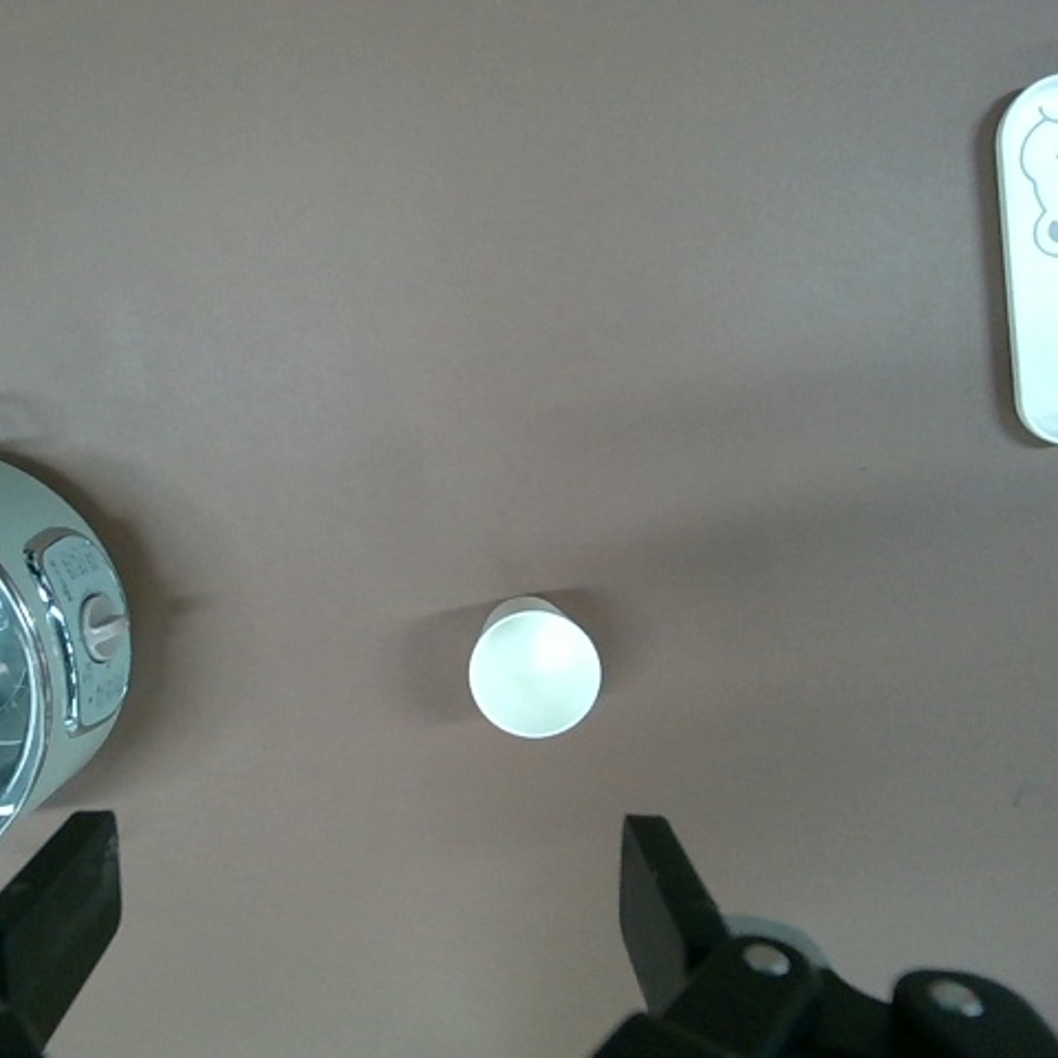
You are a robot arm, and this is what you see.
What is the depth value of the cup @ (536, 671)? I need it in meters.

0.499 meters

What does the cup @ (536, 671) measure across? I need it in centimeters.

7.6 centimeters

